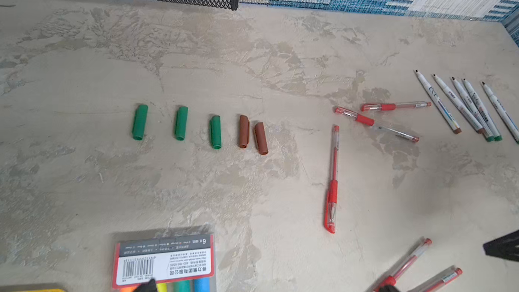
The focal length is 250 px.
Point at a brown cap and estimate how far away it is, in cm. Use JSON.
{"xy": [259, 131], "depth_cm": 34.0}
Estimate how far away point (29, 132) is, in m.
0.278
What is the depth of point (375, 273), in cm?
31.0
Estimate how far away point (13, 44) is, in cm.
31.4
